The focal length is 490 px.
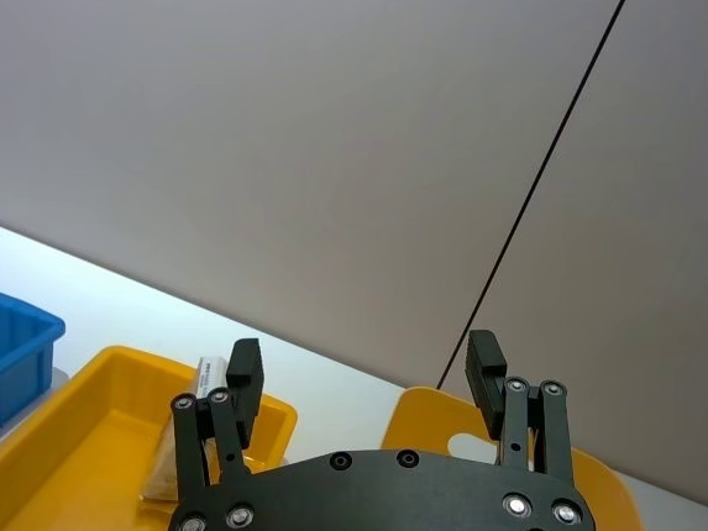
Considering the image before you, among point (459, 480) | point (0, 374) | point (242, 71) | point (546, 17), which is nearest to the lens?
point (459, 480)

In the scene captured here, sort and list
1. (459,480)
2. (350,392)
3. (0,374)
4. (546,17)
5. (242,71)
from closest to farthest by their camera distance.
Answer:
(459,480)
(0,374)
(546,17)
(242,71)
(350,392)

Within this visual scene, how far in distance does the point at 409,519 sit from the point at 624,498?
0.375 m

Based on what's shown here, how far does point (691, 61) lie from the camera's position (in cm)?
40.8

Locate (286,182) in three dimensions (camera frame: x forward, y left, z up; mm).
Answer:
(538, 75, 92)

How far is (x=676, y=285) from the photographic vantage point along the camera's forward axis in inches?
19.34

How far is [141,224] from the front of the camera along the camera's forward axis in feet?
1.952

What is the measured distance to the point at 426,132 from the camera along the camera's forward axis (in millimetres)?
485

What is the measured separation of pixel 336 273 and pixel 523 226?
213 millimetres

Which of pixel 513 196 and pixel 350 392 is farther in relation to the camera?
pixel 350 392

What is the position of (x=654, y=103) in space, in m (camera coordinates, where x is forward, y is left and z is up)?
(0.427, -0.261, 0.141)

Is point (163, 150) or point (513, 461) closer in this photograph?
point (513, 461)

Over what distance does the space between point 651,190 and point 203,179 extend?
46.3cm

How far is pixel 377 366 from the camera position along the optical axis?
618 millimetres

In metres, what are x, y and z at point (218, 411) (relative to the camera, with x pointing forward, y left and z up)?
(0.146, 0.041, -0.045)

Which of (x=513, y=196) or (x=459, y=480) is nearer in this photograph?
(x=459, y=480)

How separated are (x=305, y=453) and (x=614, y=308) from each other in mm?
357

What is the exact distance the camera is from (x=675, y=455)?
1.894ft

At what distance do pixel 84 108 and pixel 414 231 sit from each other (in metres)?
0.397

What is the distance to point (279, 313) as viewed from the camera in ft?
2.012

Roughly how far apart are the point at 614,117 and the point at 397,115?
0.646 ft

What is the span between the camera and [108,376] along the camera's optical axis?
40.7 cm

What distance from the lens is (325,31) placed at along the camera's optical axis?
464 mm
